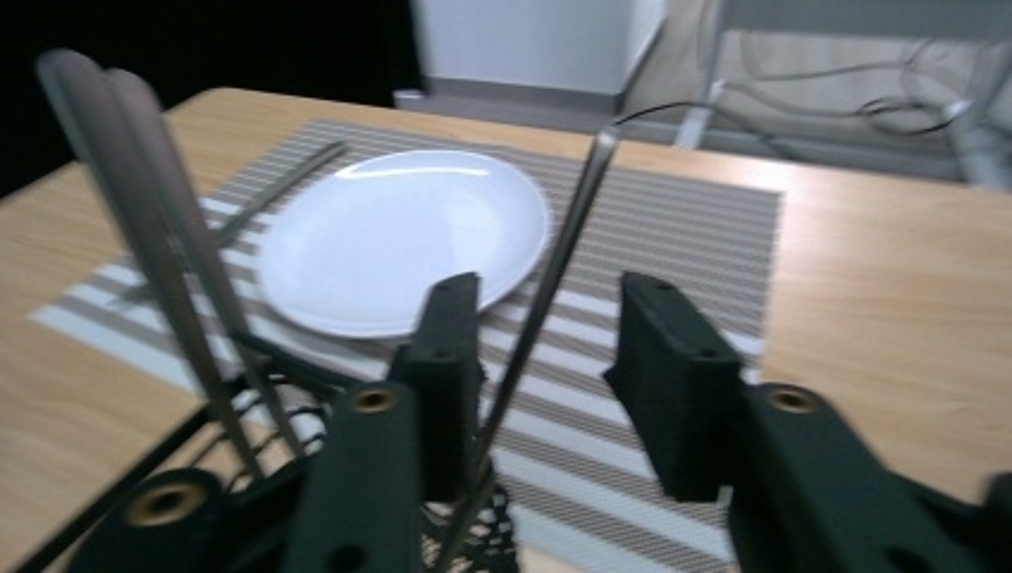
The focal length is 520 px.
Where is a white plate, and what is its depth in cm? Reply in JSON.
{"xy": [418, 218], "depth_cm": 39.2}
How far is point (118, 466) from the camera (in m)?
0.263
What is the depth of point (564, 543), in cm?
22.1
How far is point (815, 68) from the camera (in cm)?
189.9
